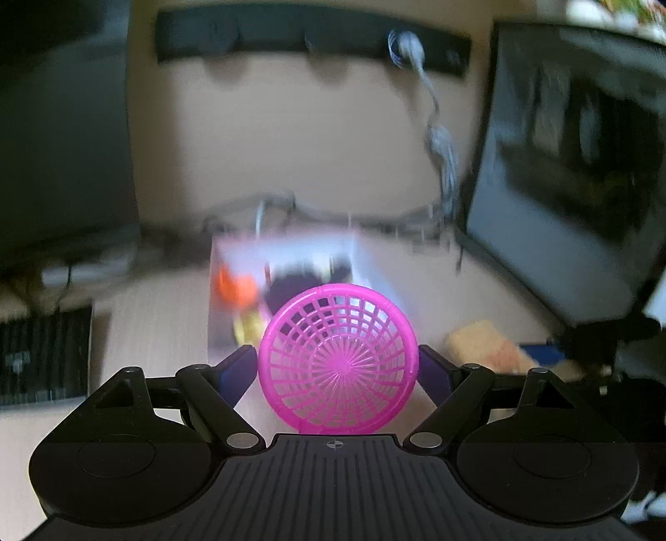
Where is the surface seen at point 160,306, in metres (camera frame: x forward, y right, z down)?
(0.357, -0.222, 0.041)

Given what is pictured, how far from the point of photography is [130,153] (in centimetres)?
26.7

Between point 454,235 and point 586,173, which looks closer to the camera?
point 586,173

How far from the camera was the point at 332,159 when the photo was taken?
1.536ft

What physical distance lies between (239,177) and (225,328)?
255 millimetres

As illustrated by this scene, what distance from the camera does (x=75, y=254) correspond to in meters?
0.363

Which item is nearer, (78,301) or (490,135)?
(78,301)

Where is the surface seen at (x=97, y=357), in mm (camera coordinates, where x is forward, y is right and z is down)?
(274, -270, 95)

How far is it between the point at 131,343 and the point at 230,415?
0.310 m

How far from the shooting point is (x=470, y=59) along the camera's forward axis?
413mm

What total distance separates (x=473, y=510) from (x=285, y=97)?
473 millimetres

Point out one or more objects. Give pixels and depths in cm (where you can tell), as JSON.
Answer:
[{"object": "keyboard", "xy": [42, 357]}, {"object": "yellow sock", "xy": [487, 345]}, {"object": "pink plastic strainer", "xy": [337, 360]}, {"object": "dark monitor", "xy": [574, 187], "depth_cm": 29.5}, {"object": "black rail", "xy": [312, 37], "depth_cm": 32.6}, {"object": "pink box", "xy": [224, 291], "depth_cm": 33.1}]

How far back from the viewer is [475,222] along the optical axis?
484 mm

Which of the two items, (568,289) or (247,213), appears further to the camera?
(247,213)

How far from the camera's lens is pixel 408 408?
0.870 ft

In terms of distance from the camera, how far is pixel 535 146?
341 millimetres

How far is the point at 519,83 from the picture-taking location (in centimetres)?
32.7

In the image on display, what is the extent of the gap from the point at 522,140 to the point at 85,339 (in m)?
0.624
